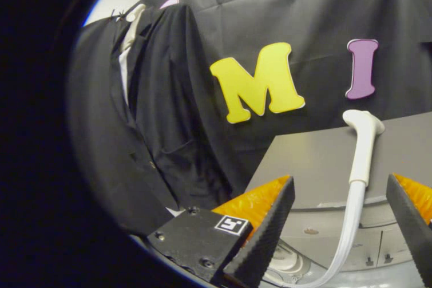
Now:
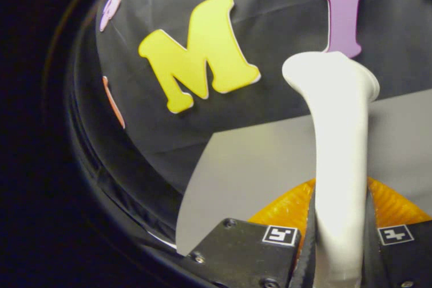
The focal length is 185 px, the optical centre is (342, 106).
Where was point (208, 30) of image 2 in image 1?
[271, 67]
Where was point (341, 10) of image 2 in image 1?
[361, 62]
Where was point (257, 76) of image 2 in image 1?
[302, 104]
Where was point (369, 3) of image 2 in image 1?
[381, 53]
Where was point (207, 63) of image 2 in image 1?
[267, 90]
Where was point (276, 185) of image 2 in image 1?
[327, 154]
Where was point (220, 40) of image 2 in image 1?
[278, 75]
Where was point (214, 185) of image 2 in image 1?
[285, 157]
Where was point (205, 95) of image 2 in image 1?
[261, 113]
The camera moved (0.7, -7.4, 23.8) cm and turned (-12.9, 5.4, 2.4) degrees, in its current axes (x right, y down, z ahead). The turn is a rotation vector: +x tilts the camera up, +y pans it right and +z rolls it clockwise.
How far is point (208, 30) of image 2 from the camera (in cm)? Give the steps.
Match in image 1: (271, 67)
Lens distortion: too large to triangulate
Estimated depth ≈ 36.6 cm
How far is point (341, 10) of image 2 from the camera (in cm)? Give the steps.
Match in image 1: (361, 62)
Lens distortion: too large to triangulate
Estimated depth ≈ 46.9 cm
